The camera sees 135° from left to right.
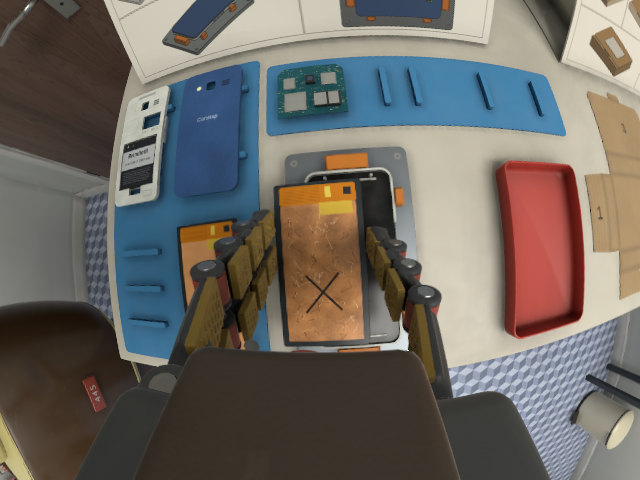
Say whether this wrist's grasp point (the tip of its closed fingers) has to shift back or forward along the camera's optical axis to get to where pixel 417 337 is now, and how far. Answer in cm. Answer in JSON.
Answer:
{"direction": "back", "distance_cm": 8.3}

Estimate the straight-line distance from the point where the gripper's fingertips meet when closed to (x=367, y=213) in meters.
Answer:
0.059

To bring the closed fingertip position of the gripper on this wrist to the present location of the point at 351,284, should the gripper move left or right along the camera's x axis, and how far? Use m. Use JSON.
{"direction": "right", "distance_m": 0.022}

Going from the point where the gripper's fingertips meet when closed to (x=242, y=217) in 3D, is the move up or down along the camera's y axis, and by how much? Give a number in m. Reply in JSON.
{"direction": "up", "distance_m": 0.027}

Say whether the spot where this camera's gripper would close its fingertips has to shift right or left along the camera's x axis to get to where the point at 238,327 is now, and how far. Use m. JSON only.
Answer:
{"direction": "left", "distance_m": 0.041}

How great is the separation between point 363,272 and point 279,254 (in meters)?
0.061

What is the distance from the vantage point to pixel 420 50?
0.227 m

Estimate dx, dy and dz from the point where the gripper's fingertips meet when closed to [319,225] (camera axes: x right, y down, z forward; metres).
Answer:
(-0.001, -0.018, 0.023)

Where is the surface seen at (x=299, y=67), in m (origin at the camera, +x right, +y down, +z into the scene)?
(-0.021, -0.174, 0.236)

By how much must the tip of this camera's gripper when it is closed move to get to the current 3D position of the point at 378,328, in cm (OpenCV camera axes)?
(4.6, 6.2, 3.3)

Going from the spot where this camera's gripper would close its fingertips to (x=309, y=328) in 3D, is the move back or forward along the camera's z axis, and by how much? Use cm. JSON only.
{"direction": "forward", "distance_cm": 2.1}

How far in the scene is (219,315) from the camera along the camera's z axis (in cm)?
9.3

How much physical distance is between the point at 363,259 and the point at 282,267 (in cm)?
5.8

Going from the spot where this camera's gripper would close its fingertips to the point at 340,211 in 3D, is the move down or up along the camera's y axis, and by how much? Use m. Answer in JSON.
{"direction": "up", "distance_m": 0.027}

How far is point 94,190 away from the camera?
1139 mm

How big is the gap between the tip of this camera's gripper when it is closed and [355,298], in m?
0.046

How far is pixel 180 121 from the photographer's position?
234 mm

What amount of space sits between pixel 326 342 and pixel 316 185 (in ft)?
0.374

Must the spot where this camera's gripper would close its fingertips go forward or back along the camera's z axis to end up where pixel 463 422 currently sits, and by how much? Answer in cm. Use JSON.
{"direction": "back", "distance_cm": 13.1}

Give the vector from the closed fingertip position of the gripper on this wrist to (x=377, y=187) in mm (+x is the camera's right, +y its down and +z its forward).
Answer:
(45, -48, 38)
